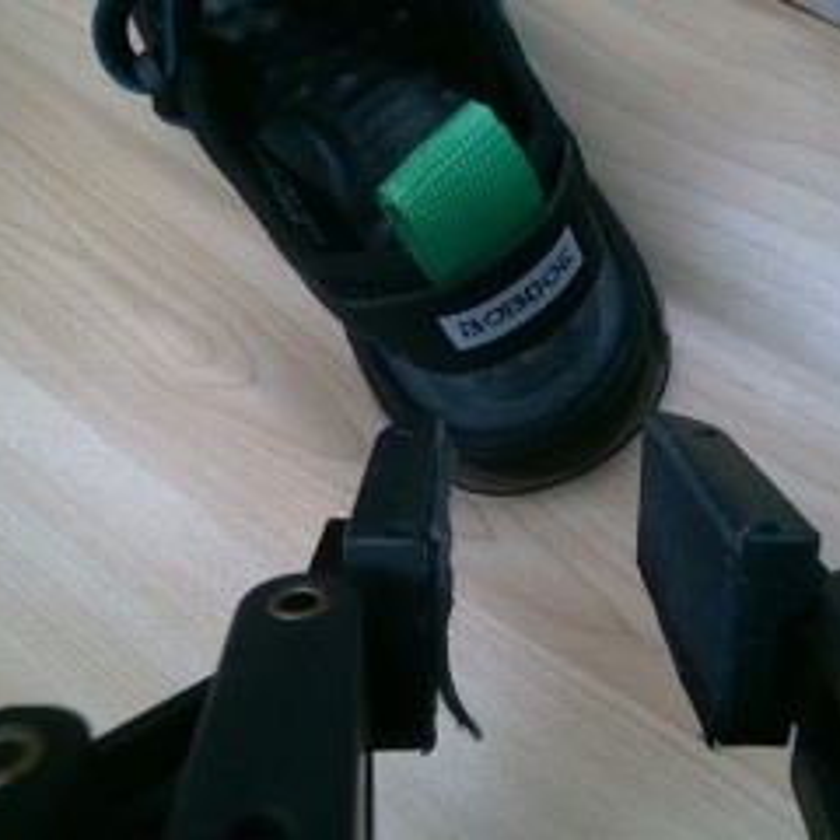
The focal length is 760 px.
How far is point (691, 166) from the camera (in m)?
0.198
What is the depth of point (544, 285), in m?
0.120
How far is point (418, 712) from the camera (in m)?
0.078
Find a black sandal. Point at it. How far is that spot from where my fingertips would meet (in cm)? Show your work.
Where the fingertips would meet: pixel (542, 464), depth ≈ 11.2 cm
Black sandal: pixel (365, 113), depth ≈ 18.8 cm
Ahead = object depth − fingertip depth = 18.8 − 11.2 = 7.6 cm
Right of the fingertips ≈ -3.8 cm
Down from the fingertips ≈ -8.2 cm
Total distance = √(ahead² + right² + down²) = √(7.6² + (-3.8)² + (-8.2)²) = 11.8 cm
